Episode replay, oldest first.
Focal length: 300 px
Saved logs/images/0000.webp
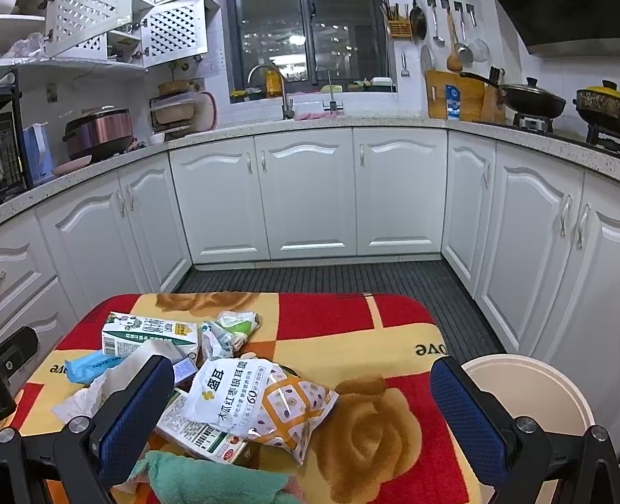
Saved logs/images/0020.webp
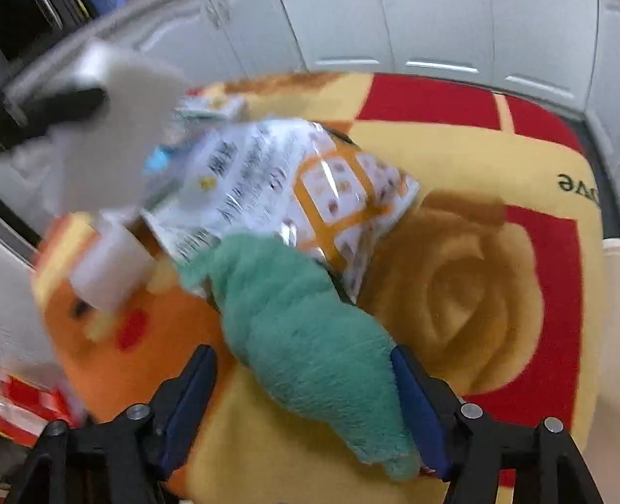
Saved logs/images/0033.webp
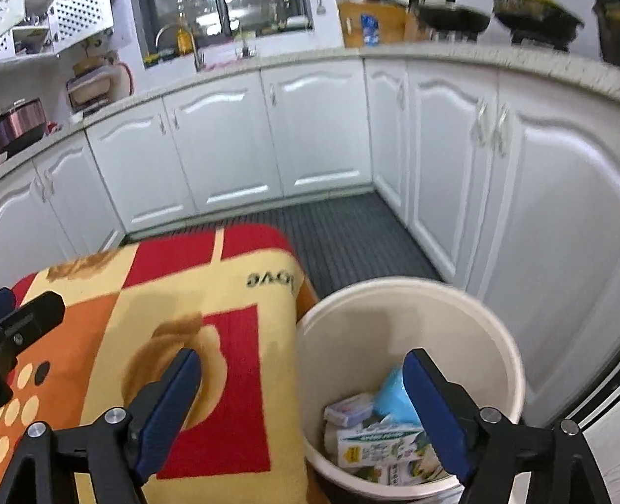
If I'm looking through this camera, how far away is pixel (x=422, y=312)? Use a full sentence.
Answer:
The z-distance from the camera to pixel (x=422, y=312) is 38.1 centimetres.
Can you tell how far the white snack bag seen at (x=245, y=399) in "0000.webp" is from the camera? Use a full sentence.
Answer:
The depth at the white snack bag seen at (x=245, y=399) in "0000.webp" is 24.8 centimetres.
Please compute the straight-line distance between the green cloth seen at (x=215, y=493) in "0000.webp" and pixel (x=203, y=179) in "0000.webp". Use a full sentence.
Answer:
Pixel (x=203, y=179) in "0000.webp" lies at a distance from the green cloth seen at (x=215, y=493) in "0000.webp" of about 146.7 centimetres.
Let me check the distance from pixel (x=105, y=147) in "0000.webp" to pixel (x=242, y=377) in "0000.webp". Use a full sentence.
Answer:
The direct distance between pixel (x=105, y=147) in "0000.webp" and pixel (x=242, y=377) in "0000.webp" works out to 122.0 centimetres.
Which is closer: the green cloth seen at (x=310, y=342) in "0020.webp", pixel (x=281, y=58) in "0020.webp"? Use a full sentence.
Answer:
Of the green cloth seen at (x=310, y=342) in "0020.webp" and pixel (x=281, y=58) in "0020.webp", the camera is closer to the green cloth seen at (x=310, y=342) in "0020.webp".
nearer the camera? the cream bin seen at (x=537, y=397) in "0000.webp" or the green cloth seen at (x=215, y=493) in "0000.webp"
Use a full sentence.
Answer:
Between the cream bin seen at (x=537, y=397) in "0000.webp" and the green cloth seen at (x=215, y=493) in "0000.webp", the one closer to the camera is the green cloth.
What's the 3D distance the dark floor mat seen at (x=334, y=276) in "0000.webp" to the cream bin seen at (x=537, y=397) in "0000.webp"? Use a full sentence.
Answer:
The real-world distance between the dark floor mat seen at (x=334, y=276) in "0000.webp" and the cream bin seen at (x=537, y=397) in "0000.webp" is approximately 119.8 centimetres.
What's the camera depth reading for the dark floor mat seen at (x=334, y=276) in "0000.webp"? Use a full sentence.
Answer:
Seen from the camera, the dark floor mat seen at (x=334, y=276) in "0000.webp" lies at a depth of 151.1 centimetres.
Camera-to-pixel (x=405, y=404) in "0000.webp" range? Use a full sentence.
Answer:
Pixel (x=405, y=404) in "0000.webp" is at a depth of 26.7 centimetres.
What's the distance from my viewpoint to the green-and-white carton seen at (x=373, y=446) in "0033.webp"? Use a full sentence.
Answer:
The z-distance from the camera to the green-and-white carton seen at (x=373, y=446) in "0033.webp" is 33.8 centimetres.
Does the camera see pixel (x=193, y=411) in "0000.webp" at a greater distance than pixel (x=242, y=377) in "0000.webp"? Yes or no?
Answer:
No.
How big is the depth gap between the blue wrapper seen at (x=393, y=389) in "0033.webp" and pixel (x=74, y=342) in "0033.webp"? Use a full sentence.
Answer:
The distance from the camera to the blue wrapper seen at (x=393, y=389) in "0033.webp" minus the distance to pixel (x=74, y=342) in "0033.webp" comes out to 16.0 centimetres.
